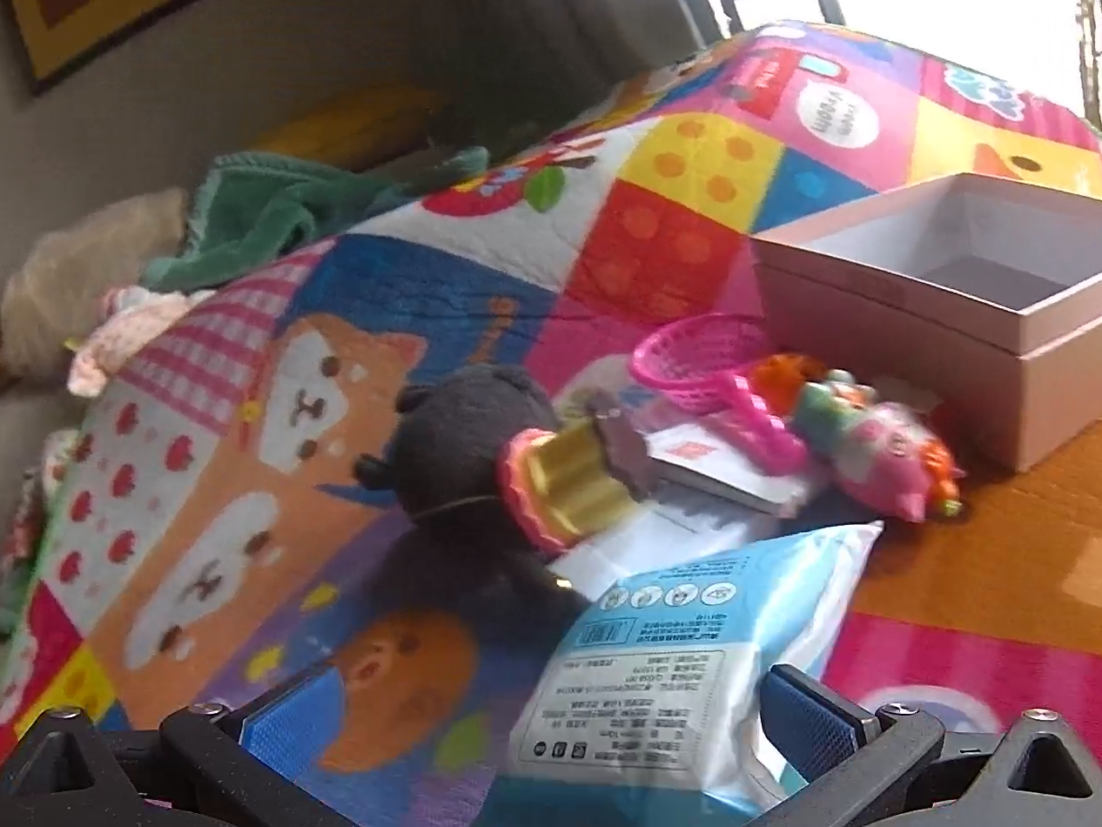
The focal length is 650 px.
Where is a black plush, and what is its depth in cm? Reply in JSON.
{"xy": [453, 429], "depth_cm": 27.4}
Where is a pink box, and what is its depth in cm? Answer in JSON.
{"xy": [975, 323], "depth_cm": 20.2}
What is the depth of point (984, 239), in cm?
35.8
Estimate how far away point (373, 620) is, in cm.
28.7
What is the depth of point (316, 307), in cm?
45.6
